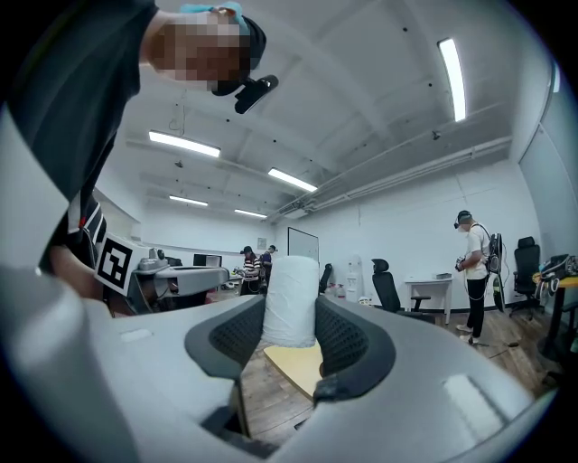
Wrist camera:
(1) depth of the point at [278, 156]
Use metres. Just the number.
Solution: 2.89
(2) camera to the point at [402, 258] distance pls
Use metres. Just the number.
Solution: 2.18
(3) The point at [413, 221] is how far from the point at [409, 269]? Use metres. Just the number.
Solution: 0.92
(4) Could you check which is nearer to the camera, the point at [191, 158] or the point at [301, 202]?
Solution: point at [191, 158]
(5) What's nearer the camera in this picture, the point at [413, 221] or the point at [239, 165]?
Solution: point at [413, 221]
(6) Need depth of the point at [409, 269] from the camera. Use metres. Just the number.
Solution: 2.03
